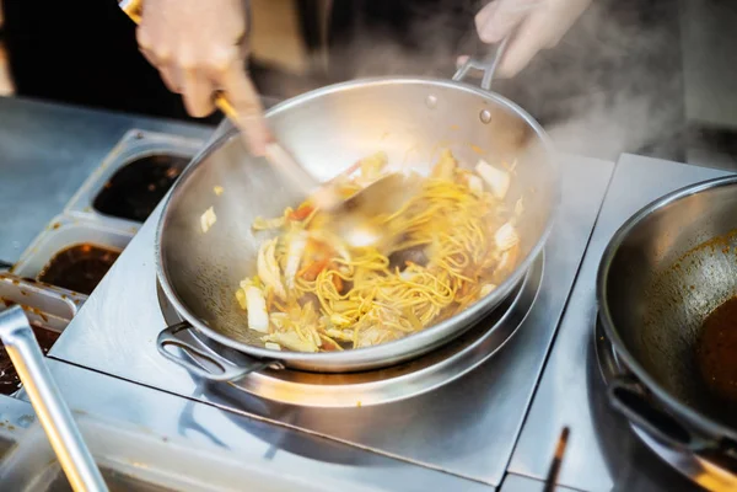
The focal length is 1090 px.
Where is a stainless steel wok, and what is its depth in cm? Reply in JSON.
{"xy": [326, 155], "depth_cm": 104.0}
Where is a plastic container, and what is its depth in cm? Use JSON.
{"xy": [133, 177], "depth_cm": 115.8}
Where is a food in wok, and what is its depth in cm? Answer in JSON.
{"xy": [391, 271], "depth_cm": 97.3}
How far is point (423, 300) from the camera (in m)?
0.927
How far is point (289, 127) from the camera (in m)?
1.016
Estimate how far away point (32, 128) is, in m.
1.225
